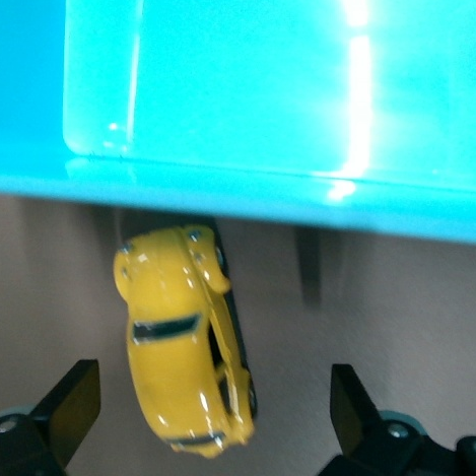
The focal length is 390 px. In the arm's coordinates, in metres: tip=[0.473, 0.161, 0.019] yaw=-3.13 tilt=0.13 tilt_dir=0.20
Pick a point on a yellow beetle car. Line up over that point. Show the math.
Yellow beetle car: pixel (185, 335)
Going straight down, the gripper lands at: (215, 385)
Gap right in the image ≈ -0.012 m
Gap up in the image ≈ 0.022 m
Image right, in the arm's axes = (cos(yaw), sin(yaw)) = (cos(-3.13), sin(-3.13)) = (-1.000, -0.012)
Image up, in the arm's axes = (-sin(yaw), cos(yaw)) = (0.012, -1.000)
Move = gap right × image right + gap up × image up = -0.012 × (-1.000, -0.012) + 0.022 × (0.012, -1.000) = (0.012, -0.022) m
Goal = tip + move = (0.473, 0.161) + (0.012, -0.022) = (0.485, 0.139) m
Length of the move = √(0.012² + (-0.022)²) = 0.025 m
Lined up already (within 0.02 m)? 0.025 ≥ 0.02, so no
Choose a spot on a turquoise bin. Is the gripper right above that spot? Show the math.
Turquoise bin: pixel (319, 191)
Going straight down, the gripper lands at: (215, 385)
Gap right in the image ≈ 0.043 m
Gap up in the image ≈ 0.080 m
Image right, in the arm's axes = (cos(yaw), sin(yaw)) = (cos(-3.13), sin(-3.13)) = (-1.000, -0.012)
Image up, in the arm's axes = (-sin(yaw), cos(yaw)) = (0.012, -1.000)
Move = gap right × image right + gap up × image up = 0.043 × (-1.000, -0.012) + 0.080 × (0.012, -1.000) = (-0.042, -0.081) m
Goal = tip + move = (0.473, 0.161) + (-0.042, -0.081) = (0.431, 0.080) m
Length of the move = √((-0.042)² + (-0.081)²) = 0.091 m
Lined up (within 0.02 m)? 0.091 ≥ 0.02, so no
